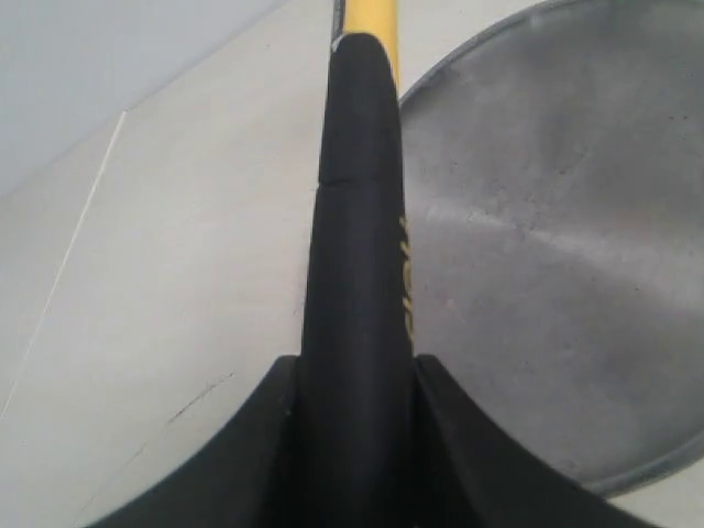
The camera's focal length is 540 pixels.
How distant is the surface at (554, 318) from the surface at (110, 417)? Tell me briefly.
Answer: Around 34.6cm, point to point.
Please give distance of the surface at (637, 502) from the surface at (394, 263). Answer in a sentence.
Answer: That's roughly 11.3cm.
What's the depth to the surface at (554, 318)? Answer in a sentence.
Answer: That's 19.6cm.
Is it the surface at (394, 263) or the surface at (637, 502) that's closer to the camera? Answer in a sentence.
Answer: The surface at (394, 263) is closest.
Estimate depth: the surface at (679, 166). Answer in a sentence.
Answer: Its depth is about 18.6cm.
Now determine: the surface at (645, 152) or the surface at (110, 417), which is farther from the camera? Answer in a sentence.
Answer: The surface at (110, 417), it's more distant.
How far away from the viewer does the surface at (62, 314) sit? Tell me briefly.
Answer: About 57.8cm.
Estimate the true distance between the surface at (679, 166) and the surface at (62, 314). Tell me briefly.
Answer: 58.1cm
